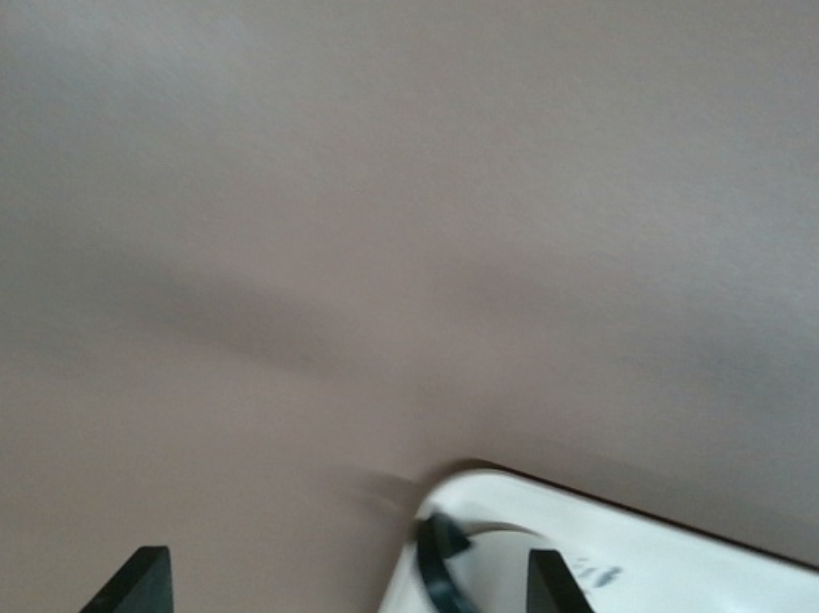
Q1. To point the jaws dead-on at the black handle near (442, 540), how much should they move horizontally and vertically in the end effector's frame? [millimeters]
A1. right 35 millimeters / down 33 millimeters

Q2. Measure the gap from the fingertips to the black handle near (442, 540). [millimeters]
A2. 119 millimeters

